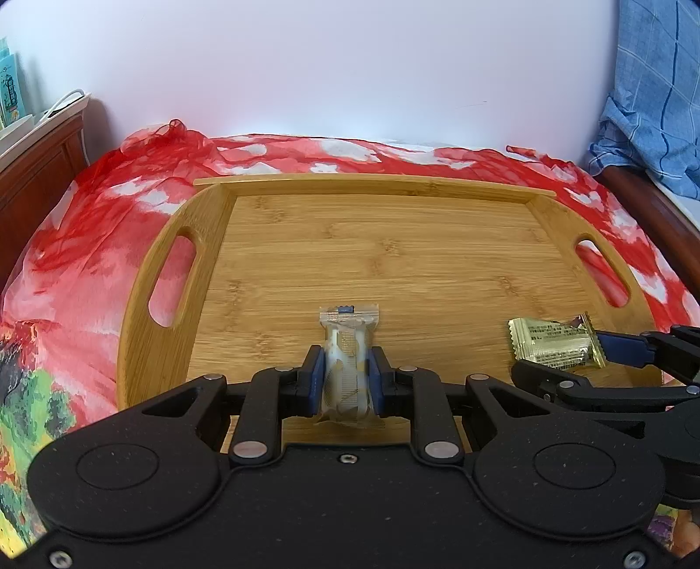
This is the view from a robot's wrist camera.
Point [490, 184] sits 304mm from the camera.
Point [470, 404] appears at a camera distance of 89mm.
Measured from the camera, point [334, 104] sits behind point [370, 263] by 239mm.
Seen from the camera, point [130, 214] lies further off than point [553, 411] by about 219mm.
